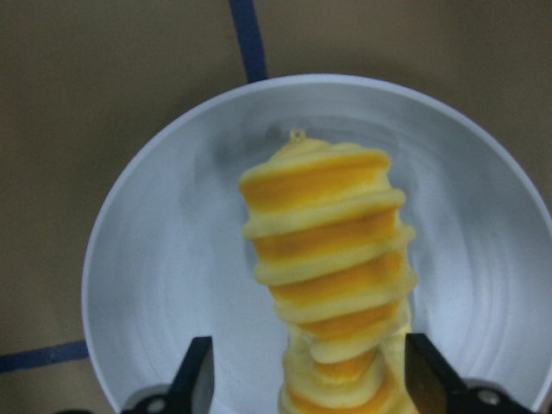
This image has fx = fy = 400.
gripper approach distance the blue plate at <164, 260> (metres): 0.032
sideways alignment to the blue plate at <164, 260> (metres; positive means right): -0.066
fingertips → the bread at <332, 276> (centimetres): 4.1
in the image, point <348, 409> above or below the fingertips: below
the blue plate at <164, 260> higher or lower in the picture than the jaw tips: higher
